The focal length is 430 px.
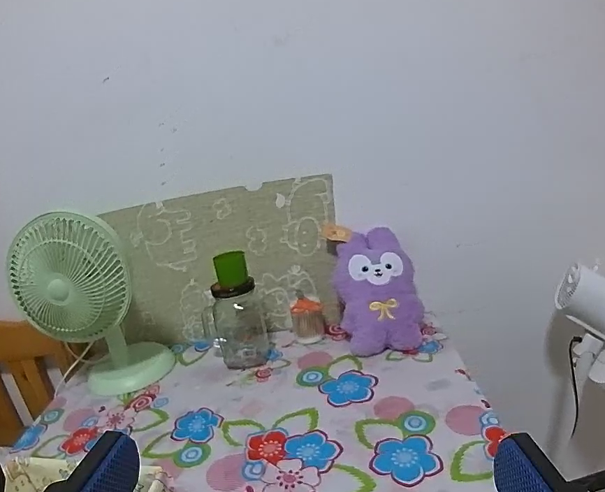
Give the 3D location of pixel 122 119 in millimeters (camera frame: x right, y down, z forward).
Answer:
(-332, -246, 732)

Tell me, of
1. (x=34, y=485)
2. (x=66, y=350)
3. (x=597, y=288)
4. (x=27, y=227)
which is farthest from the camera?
(x=66, y=350)

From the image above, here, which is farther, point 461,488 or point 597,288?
point 597,288

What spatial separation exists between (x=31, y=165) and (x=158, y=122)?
0.292 meters

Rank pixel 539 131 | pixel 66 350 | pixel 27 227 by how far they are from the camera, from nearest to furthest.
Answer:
pixel 27 227, pixel 539 131, pixel 66 350

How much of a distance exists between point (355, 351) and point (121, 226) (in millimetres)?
494

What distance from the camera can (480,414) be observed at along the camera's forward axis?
46.9cm

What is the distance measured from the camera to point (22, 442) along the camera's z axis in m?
0.522

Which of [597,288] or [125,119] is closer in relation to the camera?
[597,288]

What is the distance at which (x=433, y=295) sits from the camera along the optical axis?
80.2 centimetres

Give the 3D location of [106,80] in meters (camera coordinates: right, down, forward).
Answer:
(-0.365, -0.325, 0.713)

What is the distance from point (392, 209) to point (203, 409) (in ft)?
1.544

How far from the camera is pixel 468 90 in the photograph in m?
0.715

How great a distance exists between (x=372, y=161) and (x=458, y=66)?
247mm

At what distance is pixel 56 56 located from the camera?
0.695m

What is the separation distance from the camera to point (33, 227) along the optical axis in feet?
1.810

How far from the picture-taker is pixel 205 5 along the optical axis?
0.684 metres

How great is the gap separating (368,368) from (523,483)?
561 mm

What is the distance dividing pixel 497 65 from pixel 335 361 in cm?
61.5

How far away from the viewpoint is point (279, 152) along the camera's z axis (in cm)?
75.0

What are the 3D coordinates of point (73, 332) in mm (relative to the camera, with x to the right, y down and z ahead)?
(-359, 122, 594)

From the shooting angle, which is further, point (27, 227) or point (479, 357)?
point (479, 357)

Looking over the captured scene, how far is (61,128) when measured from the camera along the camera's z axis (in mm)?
731
